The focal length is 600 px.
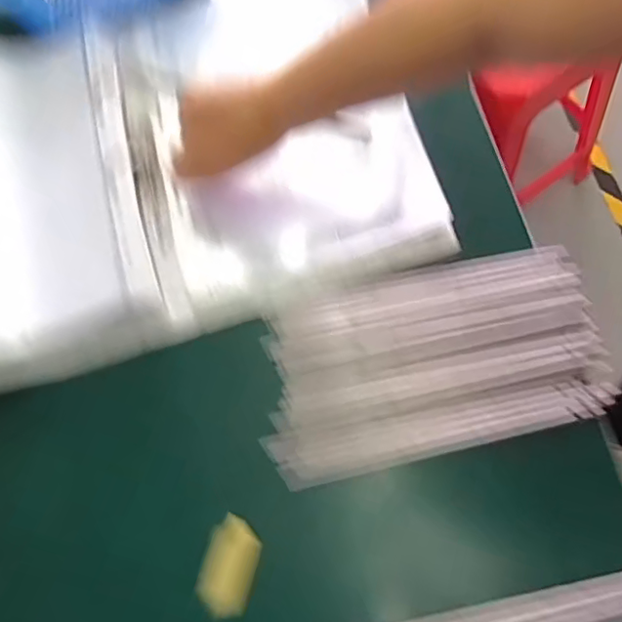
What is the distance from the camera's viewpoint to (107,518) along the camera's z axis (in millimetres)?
530

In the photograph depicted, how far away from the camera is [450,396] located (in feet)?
1.537

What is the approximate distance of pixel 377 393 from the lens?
47.8cm

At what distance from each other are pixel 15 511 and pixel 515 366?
420 millimetres

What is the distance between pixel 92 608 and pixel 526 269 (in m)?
0.442

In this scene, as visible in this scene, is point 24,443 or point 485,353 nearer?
point 485,353

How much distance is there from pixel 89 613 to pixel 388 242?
14.97 inches

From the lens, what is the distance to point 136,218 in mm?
533

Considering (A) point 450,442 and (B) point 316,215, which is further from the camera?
(B) point 316,215

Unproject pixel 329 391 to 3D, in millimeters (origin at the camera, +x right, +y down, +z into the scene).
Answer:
(16, 65, 486)

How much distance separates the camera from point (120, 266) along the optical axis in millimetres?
524

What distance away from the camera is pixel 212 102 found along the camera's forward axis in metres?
0.450

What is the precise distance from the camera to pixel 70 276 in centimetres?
55.4

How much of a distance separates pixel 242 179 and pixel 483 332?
26.2 centimetres

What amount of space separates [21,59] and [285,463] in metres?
0.451

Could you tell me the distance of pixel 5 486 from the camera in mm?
517

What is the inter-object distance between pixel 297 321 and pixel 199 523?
204 mm

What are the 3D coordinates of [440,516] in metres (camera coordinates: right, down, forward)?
(0.236, 0.369, 1.065)

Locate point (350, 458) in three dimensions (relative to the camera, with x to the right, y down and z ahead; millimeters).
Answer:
(32, 116, 471)

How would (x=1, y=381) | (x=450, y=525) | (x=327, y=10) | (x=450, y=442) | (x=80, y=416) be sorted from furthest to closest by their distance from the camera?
1. (x=450, y=525)
2. (x=327, y=10)
3. (x=80, y=416)
4. (x=1, y=381)
5. (x=450, y=442)

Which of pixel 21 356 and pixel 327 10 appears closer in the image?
pixel 21 356

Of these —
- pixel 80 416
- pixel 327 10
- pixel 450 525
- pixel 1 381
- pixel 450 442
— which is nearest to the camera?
pixel 450 442

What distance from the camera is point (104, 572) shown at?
50.8 centimetres
